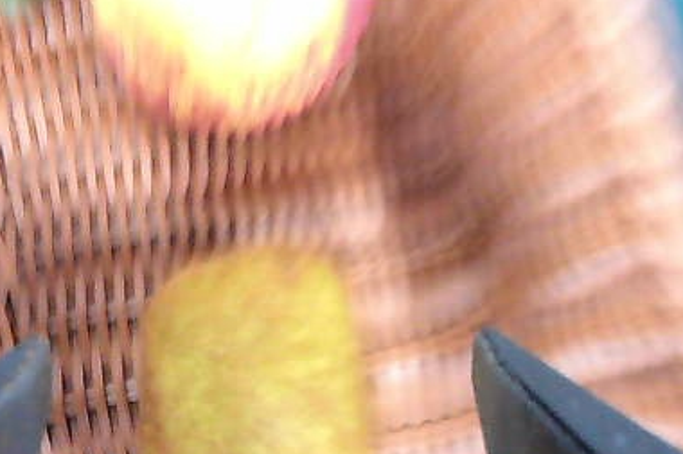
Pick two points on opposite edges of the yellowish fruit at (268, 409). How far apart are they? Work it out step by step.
True size ≈ 5.1 cm
Edge pixels: (141, 414), (372, 406)
Apparent size = √((372 - 141)² + (414 - 406)²) = 231 px
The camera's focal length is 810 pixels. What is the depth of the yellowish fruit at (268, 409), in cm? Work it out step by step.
Distance from the camera = focal length × true size / apparent size = 810 × 5.1 / 231 = 17.9 cm
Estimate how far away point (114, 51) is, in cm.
20.1
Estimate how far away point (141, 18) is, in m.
0.188
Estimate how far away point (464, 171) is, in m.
0.234
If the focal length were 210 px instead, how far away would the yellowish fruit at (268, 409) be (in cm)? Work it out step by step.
Distance from the camera = focal length × true size / apparent size = 210 × 5.1 / 231 = 4.6 cm
